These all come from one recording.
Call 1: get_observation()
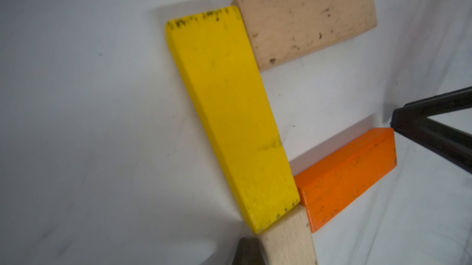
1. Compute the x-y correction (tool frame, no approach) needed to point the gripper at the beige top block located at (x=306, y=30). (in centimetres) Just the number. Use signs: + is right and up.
[+2.7, +9.8]
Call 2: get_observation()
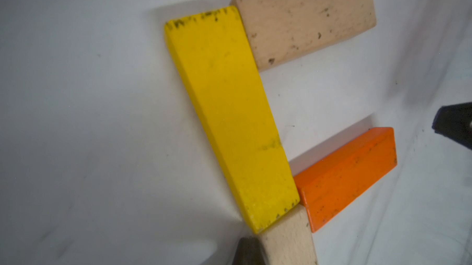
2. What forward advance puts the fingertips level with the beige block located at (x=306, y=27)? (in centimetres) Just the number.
3.6
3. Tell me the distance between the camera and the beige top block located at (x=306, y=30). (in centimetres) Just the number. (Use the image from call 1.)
8.3
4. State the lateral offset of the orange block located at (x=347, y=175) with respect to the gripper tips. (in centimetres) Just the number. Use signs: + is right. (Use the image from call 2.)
+6.0
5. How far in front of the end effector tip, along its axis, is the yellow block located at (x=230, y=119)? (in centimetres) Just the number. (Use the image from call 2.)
0.7
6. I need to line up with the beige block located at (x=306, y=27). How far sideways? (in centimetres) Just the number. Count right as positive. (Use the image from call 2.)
+2.7
